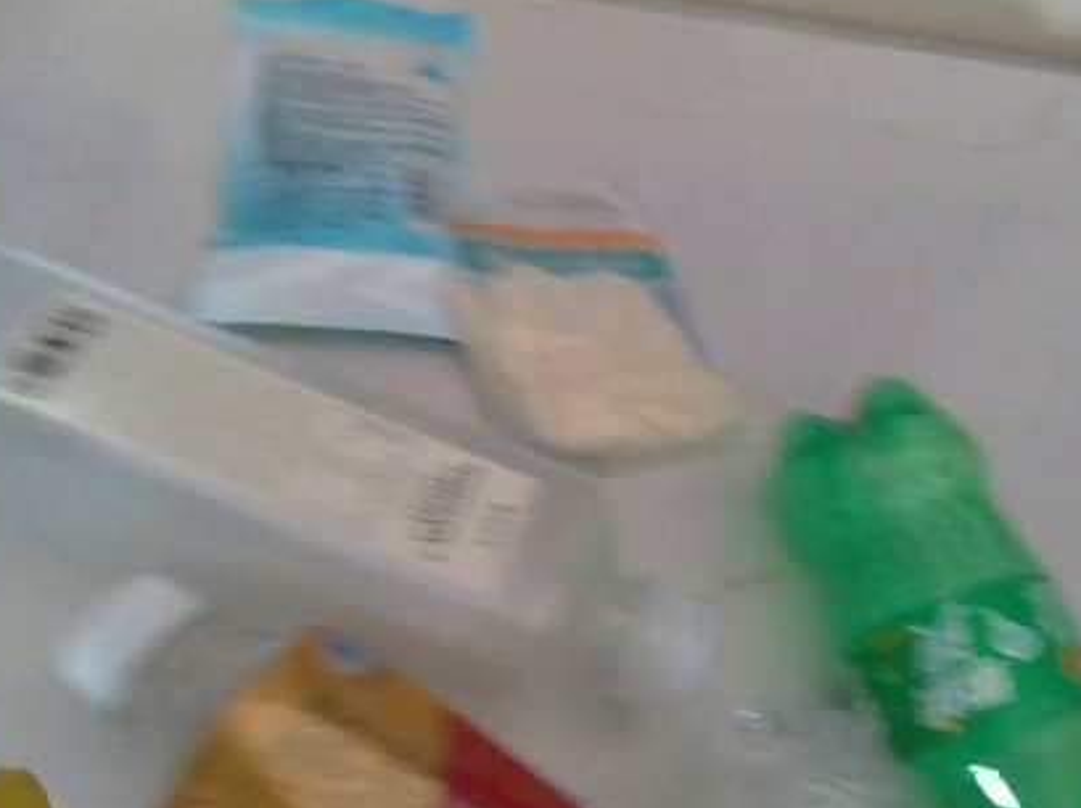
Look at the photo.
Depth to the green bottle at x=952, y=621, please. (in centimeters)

Roughly 25 centimetres

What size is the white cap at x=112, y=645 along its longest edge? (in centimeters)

Roughly 3 centimetres

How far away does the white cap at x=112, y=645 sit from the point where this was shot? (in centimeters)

Roughly 22 centimetres

